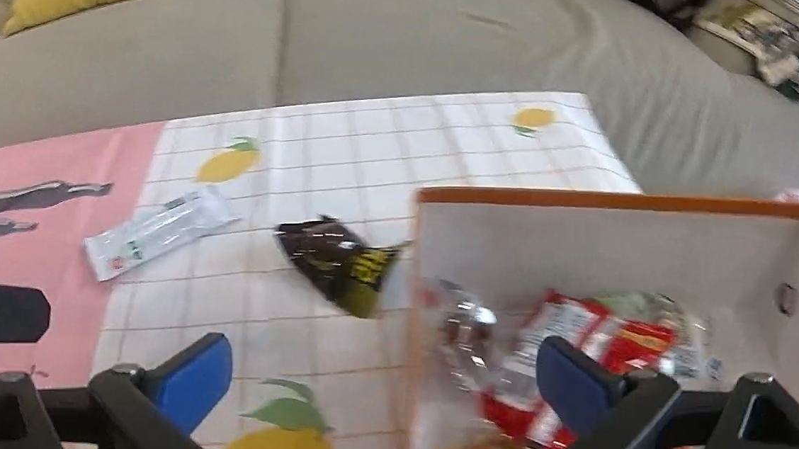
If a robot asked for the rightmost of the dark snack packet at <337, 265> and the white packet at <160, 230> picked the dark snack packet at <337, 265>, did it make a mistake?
No
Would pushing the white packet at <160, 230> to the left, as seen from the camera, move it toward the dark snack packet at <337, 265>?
No
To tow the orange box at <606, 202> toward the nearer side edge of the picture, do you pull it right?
Yes
